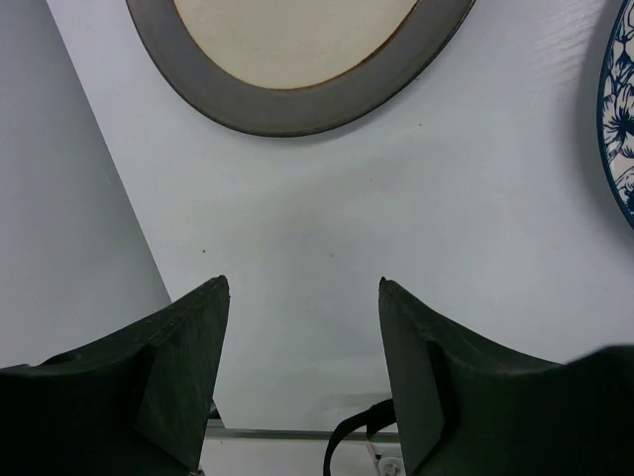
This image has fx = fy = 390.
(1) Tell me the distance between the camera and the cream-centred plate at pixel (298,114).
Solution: 218mm
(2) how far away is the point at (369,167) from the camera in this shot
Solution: 235mm
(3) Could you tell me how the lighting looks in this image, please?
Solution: Rather dim, with soft shadows
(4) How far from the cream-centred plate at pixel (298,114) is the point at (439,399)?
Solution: 178mm
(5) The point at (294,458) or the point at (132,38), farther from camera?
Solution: The point at (294,458)
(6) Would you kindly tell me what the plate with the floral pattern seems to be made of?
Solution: Glazed ceramic, it seems
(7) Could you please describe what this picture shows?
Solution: Two dark gripper fingers are held over a white surface, with part of a grey-rimmed, cream-centred plate at the top and the edge of a blue and white patterned plate on the right.
